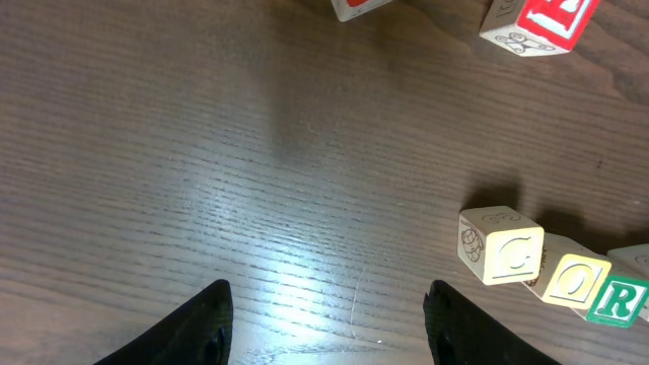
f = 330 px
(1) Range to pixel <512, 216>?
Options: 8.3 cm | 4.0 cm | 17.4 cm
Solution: 17.4 cm
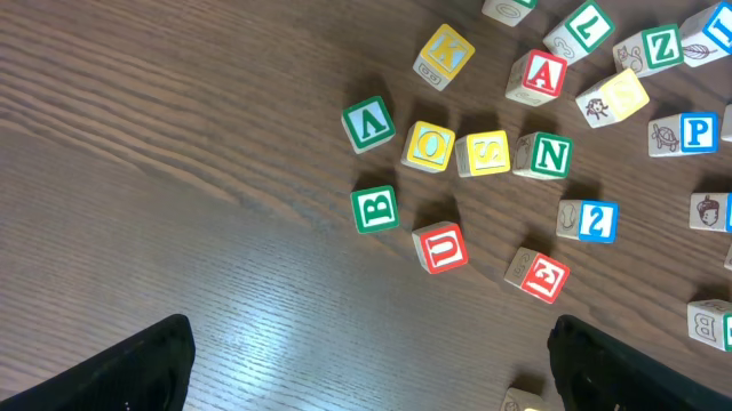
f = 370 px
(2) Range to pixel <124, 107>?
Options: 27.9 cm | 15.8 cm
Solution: 27.9 cm
